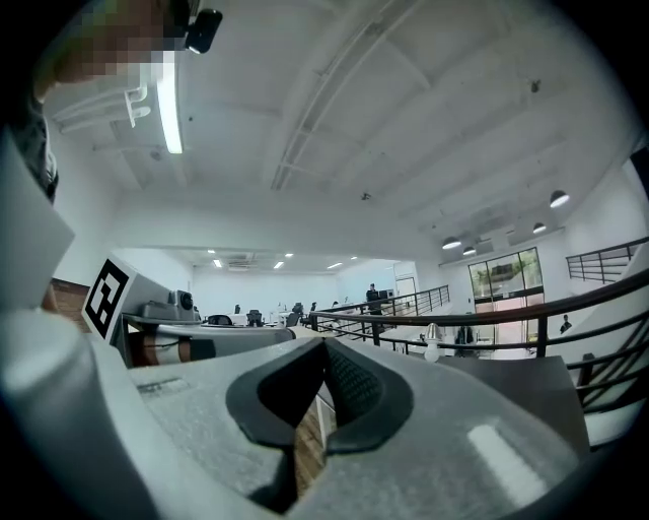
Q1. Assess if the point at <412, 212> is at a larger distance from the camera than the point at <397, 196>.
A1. yes

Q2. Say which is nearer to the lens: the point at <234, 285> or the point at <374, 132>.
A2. the point at <374, 132>

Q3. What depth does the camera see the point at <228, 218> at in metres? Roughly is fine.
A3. 2.4 m

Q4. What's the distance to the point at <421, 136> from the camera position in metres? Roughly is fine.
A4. 2.1 m

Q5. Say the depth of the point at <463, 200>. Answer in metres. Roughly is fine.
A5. 3.6 m

